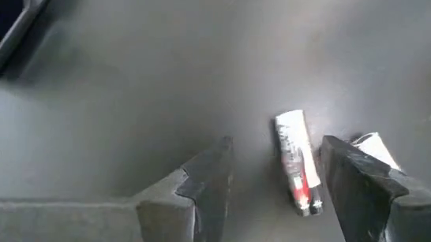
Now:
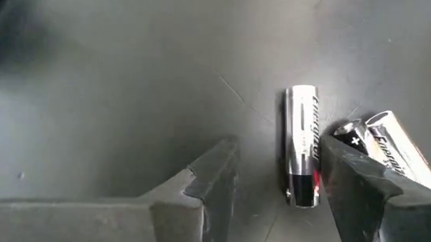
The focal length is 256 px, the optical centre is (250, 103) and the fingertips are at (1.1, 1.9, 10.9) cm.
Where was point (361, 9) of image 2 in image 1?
[355, 40]
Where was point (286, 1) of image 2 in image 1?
[287, 33]
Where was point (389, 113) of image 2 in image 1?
[374, 134]
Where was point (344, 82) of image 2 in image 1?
[335, 105]
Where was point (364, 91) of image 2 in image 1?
[352, 114]
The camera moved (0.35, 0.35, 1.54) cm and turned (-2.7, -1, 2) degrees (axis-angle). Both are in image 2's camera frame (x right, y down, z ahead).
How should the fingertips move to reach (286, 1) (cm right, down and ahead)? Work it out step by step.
In image 1: (287, 33)
Lens distortion: small
Without the rotation = (287, 33) rotated by (2.7, 1, -2) degrees = (289, 18)
Shift in y = 18 − 1 = 17 px
Pixels from centre = 18 − 103 = -85 px
Depth = (focal length × move down − pixels from centre × move ahead) ÷ shift = (256 × 0.35 − (-85) × 1.54) ÷ 17 = (89.6 − (-130.9)) ÷ 17 = 220.5 ÷ 17 = 13.0 cm
Right of the camera = (x − centre x) × depth ÷ focal length = (286 − 250) × 13.0 ÷ 256 = 1.8 cm
Down from the camera = (y − centre y) × depth ÷ focal length = (1 − 103) × 13.0 ÷ 256 = -5.2 cm
Offset = (right, down, depth) − fingertips = (1.8, -5.2, 13.0) − (1.1, 1.9, 10.9) = (0.7, -7.1, 2.1) cm
Would the fingertips close on that exact spot? no
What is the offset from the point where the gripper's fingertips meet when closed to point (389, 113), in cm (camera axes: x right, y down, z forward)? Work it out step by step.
In image 1: (374, 134)
Lens distortion: small
Without the rotation = (374, 134) rotated by (2.7, 1, -2) degrees = (380, 118)
Shift in x = 380 − 389 = -9 px, too small to triangulate
Depth ≈ 12.5 cm
Right of the camera = (x − centre x) × depth ÷ focal length = (389 − 250) × 12.5 ÷ 256 = 6.8 cm
Down from the camera = (y − centre y) × depth ÷ focal length = (113 − 103) × 12.5 ÷ 256 = 0.5 cm
Offset = (right, down, depth) − fingertips = (6.8, 0.5, 12.5) − (1.1, 1.9, 10.9) = (5.7, -1.4, 1.6) cm
Would the fingertips close on that exact spot? no
